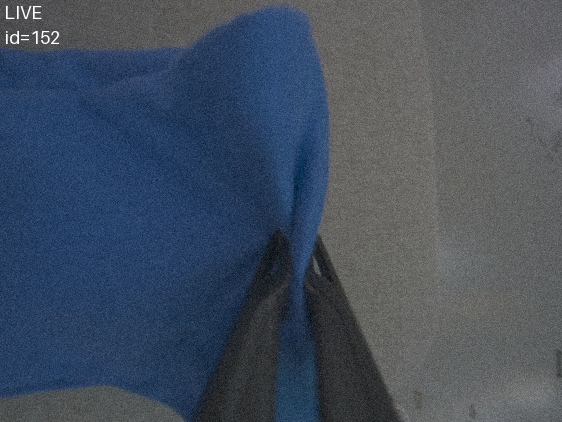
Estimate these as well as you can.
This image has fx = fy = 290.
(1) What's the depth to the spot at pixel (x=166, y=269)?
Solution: 13.1 cm
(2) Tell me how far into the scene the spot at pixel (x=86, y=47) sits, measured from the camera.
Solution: 15.1 cm
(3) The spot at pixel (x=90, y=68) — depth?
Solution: 13.6 cm
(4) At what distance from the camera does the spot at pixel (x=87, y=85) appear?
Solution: 13.5 cm
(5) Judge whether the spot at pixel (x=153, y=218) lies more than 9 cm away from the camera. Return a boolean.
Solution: True
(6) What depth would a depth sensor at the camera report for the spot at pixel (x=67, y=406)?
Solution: 15.0 cm
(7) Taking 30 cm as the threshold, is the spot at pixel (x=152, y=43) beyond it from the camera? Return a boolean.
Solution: False
